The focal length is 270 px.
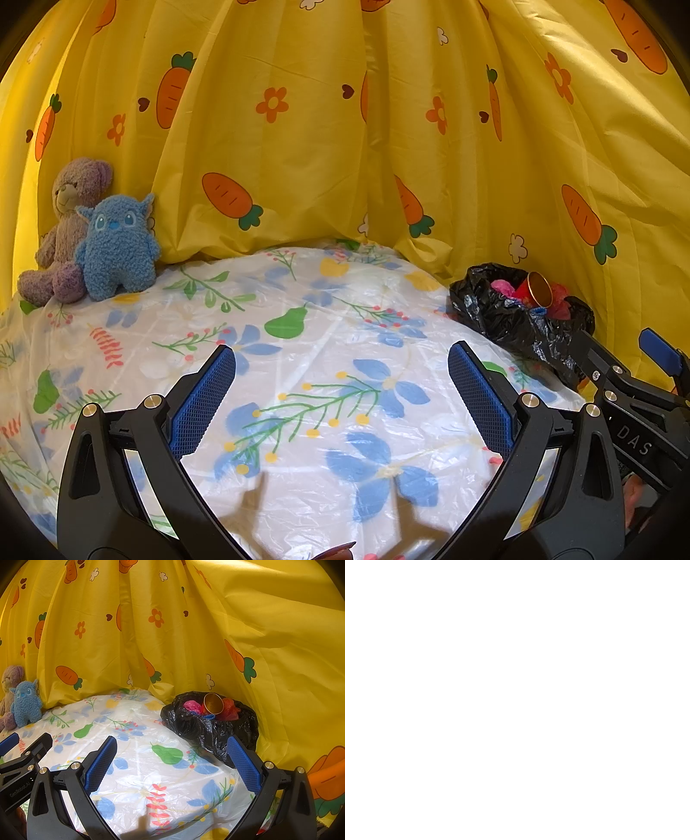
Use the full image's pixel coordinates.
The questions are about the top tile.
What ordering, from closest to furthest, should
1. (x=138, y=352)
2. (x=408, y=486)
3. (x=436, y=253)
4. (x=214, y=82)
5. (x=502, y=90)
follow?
(x=408, y=486)
(x=138, y=352)
(x=502, y=90)
(x=214, y=82)
(x=436, y=253)

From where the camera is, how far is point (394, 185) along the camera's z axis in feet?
1.955

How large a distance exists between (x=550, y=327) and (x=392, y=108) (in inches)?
20.52

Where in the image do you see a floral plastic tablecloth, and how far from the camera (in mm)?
(301, 344), 339 mm

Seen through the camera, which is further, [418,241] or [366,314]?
[418,241]

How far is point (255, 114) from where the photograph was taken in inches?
18.52

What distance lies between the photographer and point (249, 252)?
595 millimetres

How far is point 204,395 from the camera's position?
2.94 inches

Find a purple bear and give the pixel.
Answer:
(64, 228)

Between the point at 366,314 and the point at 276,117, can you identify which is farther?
the point at 276,117

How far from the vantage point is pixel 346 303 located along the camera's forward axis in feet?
1.468

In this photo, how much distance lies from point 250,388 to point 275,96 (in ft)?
1.764

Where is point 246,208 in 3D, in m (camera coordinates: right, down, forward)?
(-0.217, -0.148, 0.558)

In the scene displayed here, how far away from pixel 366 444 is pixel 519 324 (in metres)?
0.286

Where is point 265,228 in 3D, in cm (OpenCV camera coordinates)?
(-17.5, -10.3, 57.4)

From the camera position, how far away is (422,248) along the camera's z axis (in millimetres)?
594

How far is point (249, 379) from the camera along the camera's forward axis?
270 mm

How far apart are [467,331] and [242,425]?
34.7cm

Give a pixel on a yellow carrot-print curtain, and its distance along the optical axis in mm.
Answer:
[345, 128], 472 mm

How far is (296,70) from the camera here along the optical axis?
411mm

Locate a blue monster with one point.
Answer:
(114, 249)
